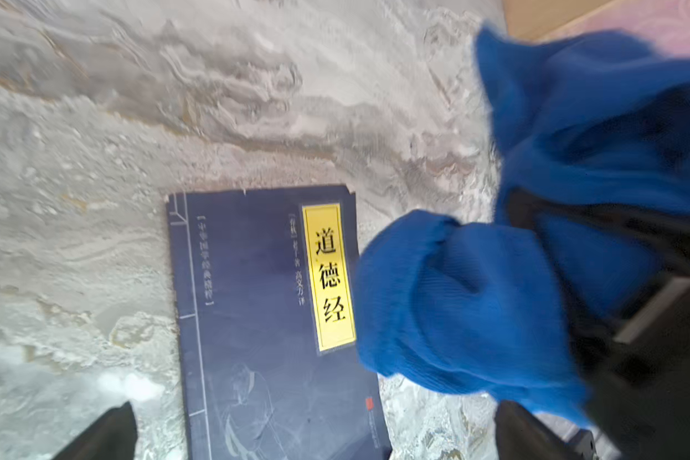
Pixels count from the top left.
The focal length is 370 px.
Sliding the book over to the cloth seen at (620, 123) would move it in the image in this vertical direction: up.
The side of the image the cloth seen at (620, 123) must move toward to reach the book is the left.
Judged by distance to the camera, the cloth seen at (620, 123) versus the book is closer.
